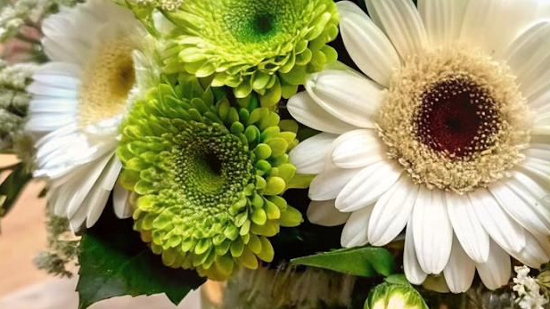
From where the picture was taken, pixel (141, 159) is about 545 mm away.
The green button chrysanthemum at (208, 176) lies at roughly 551 mm from the camera.
The white gerbera daisy at (450, 119) sits 559 mm from the camera.
The white gerbera daisy at (450, 119) and the green button chrysanthemum at (208, 176) are 81 mm apart.
From the lens, pixel (208, 201) is about 547 mm away.
